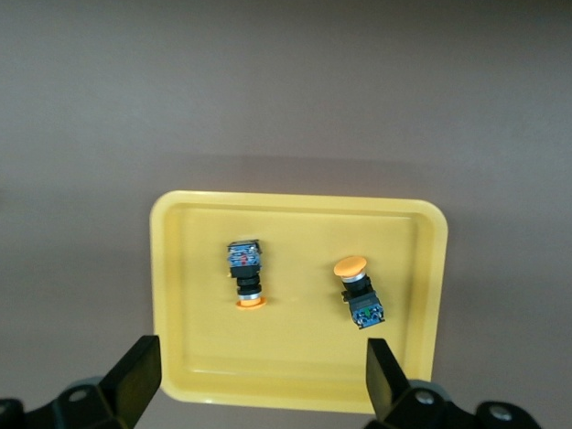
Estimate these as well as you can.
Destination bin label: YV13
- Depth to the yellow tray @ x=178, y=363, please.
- 45.4 cm
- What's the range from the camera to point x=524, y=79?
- 38.2 cm
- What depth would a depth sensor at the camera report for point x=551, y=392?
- 43.3 cm
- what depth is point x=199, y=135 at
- 41.7 cm
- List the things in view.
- yellow tray, two orange-capped push-button switches, two black gripper fingers, grey surface
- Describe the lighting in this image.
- The lighting is soft and somewhat dim, with the top of the image darker.
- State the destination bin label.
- YV13
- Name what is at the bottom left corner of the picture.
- a black gripper finger
